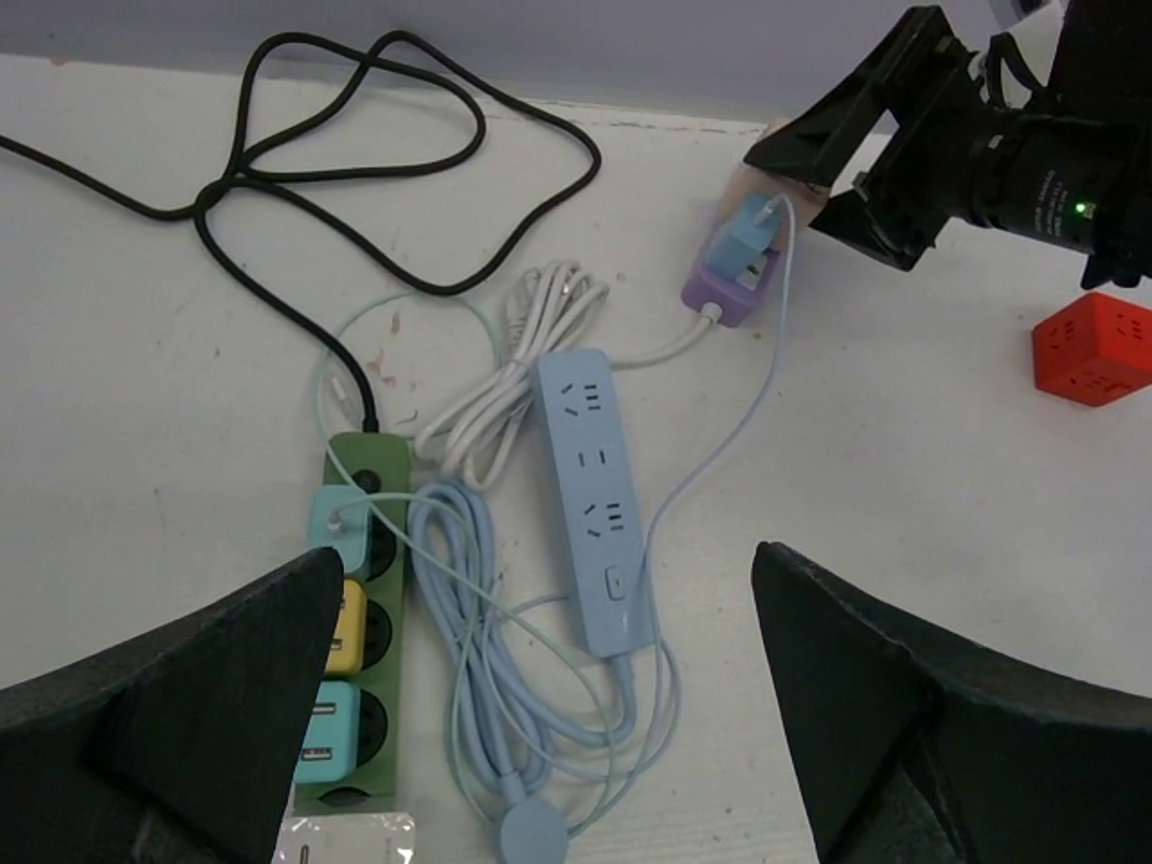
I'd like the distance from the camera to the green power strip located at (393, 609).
I'd estimate 36.5 cm.

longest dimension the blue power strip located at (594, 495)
17.5 cm, roughly.

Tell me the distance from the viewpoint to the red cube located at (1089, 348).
Around 51.4 cm.

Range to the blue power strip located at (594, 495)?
About 39.9 cm from the camera.

